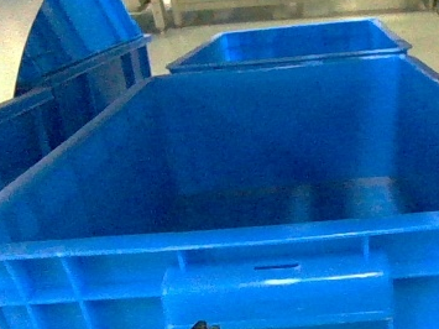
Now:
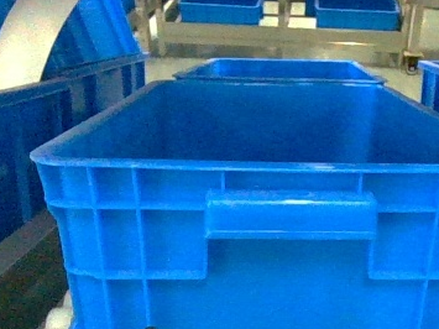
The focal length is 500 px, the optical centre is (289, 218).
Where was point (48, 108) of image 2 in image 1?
[29, 124]
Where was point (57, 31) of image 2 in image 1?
[26, 36]
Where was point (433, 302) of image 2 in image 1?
out of view
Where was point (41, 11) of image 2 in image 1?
[7, 16]
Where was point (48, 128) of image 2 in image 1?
[35, 145]
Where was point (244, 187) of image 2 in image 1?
[212, 261]
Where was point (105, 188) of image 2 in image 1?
[40, 277]
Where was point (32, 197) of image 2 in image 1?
hidden
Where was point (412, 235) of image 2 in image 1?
out of view
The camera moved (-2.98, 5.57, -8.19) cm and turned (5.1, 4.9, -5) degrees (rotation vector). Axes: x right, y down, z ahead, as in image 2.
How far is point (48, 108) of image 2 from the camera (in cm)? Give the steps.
Same point in image 1: (29, 124)
Lens distortion: small
Corrected for the turn = (29, 124) rotated by (-5.1, -4.9, 5) degrees = (-16, 141)
Shift in x = -16 − 48 = -64 px
Pixels from centre = -16 − 289 = -305 px
Depth = (focal length × move right − pixels from centre × move ahead) / shift = (500 × (-2.98) − (-305) × (-8.19)) / (-64) = (-1490 − 2497.95) / (-64) = -3987.95 / (-64) = 62.3 cm
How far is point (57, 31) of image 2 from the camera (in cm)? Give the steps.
Same point in image 1: (26, 36)
Lens distortion: small
Corrected for the turn = (26, 36) rotated by (-5.1, -4.9, 5) degrees = (-6, 53)
Shift in x = -6 − 57 = -63 px
Pixels from centre = -6 − 289 = -295 px
Depth = (focal length × move right − pixels from centre × move ahead) / shift = (500 × (-2.98) − (-295) × (-8.19)) / (-63) = (-1490 − 2416.05) / (-63) = -3906.05 / (-63) = 62.0 cm
